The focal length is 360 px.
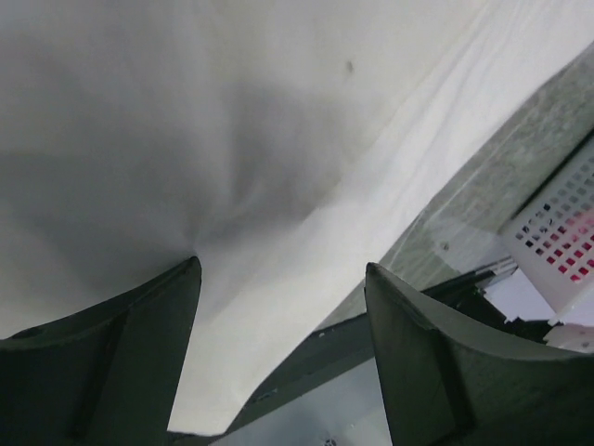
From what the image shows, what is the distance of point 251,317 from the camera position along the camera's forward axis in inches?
8.33

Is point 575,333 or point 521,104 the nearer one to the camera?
point 521,104

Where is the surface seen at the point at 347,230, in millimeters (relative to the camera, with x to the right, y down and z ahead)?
(30, 3, 207)

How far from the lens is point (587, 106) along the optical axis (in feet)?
1.059

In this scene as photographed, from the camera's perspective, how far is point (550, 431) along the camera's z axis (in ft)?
0.150

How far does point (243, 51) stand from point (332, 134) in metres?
0.055

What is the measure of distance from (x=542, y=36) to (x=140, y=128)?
209 mm

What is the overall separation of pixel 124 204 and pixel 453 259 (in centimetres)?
36.6

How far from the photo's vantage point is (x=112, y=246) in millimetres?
126

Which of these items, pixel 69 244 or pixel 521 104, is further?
pixel 521 104

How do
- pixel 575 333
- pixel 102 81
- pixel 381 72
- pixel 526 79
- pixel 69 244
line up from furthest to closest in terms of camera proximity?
pixel 575 333 → pixel 526 79 → pixel 381 72 → pixel 69 244 → pixel 102 81

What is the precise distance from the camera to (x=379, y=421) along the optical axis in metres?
1.072

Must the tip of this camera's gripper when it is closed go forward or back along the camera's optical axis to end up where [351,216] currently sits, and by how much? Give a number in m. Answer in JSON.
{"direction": "forward", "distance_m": 0.050}

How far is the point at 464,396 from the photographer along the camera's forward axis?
0.201ft

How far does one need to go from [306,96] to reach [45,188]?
0.279 ft

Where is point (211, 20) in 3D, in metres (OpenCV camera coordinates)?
(-0.022, -0.054, 0.095)

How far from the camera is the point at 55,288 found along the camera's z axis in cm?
12.3

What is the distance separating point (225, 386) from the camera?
0.241 metres

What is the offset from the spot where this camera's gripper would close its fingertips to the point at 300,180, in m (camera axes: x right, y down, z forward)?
(0.008, -0.037, 0.009)

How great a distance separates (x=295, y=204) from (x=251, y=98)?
6.3cm

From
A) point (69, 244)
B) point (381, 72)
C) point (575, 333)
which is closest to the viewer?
point (69, 244)

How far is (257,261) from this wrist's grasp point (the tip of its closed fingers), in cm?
3.6

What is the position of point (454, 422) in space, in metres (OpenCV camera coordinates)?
(0.029, 0.036, 0.066)

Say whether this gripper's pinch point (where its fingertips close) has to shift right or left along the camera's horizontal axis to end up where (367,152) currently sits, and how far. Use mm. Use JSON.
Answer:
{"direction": "right", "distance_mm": 40}

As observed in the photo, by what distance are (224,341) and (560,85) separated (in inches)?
11.39

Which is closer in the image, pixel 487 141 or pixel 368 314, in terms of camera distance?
pixel 368 314

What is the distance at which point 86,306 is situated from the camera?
0.449 ft
